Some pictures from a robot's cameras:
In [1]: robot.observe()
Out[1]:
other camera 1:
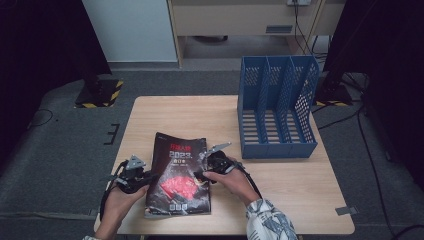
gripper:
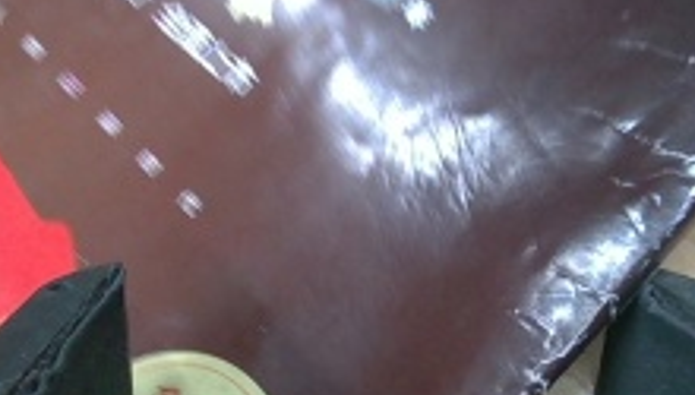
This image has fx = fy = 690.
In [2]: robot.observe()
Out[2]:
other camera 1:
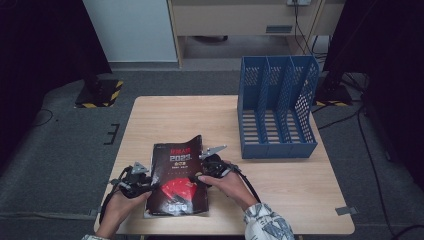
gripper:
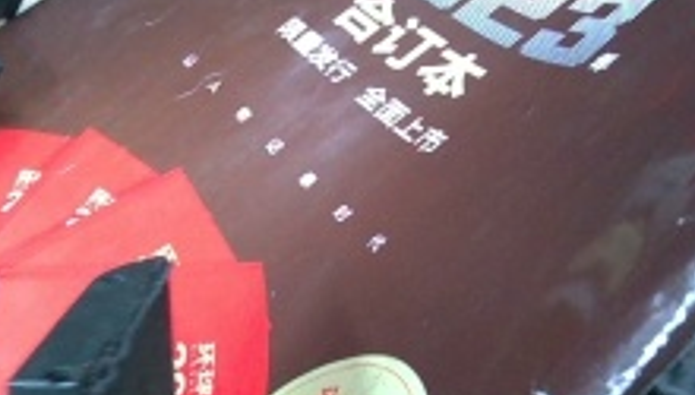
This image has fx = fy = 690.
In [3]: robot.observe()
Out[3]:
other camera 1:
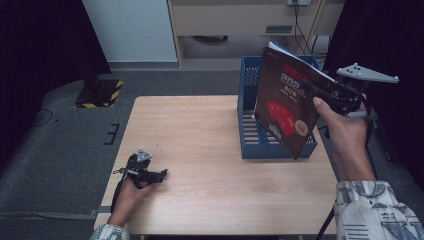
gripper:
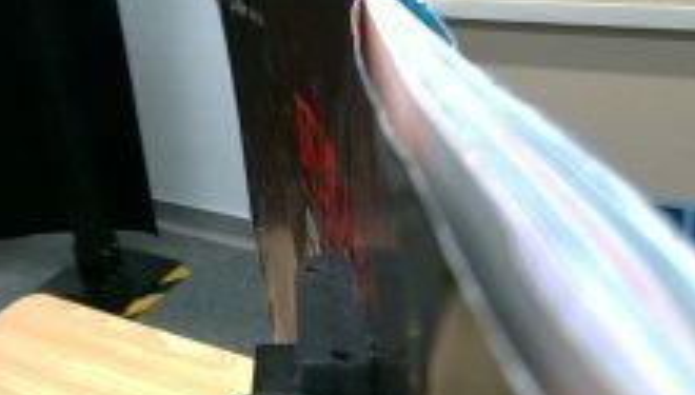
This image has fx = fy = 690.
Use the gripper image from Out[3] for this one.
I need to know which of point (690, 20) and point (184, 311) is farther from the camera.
point (184, 311)
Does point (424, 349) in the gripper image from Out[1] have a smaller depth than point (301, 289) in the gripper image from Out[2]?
yes
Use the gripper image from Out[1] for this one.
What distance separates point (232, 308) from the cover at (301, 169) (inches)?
1
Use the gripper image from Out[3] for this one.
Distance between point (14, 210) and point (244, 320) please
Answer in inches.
30
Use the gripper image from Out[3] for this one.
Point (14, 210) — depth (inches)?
73
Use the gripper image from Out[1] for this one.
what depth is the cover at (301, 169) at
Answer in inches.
4
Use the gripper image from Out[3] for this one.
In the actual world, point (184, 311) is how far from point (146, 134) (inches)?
22
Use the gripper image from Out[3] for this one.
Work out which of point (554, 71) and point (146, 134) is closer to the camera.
point (554, 71)
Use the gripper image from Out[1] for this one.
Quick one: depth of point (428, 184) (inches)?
4
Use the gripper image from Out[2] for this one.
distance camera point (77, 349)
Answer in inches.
3
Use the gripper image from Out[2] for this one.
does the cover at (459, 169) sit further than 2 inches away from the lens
yes
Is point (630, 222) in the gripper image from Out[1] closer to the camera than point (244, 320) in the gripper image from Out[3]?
yes
